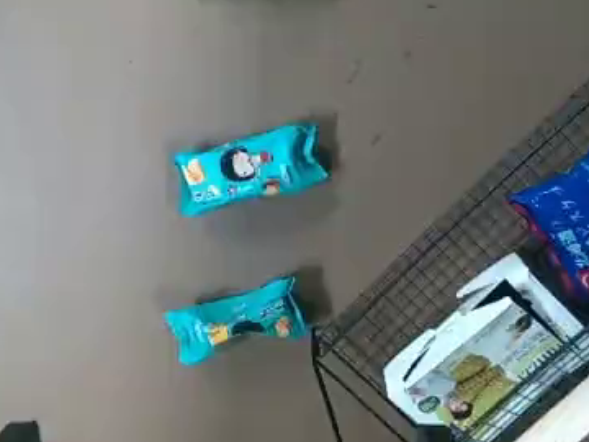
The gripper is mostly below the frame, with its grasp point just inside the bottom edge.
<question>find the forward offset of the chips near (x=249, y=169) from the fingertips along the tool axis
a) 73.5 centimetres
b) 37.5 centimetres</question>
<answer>b</answer>
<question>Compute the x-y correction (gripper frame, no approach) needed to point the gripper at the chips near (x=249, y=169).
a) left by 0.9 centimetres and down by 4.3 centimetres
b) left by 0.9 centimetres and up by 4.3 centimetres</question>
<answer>b</answer>
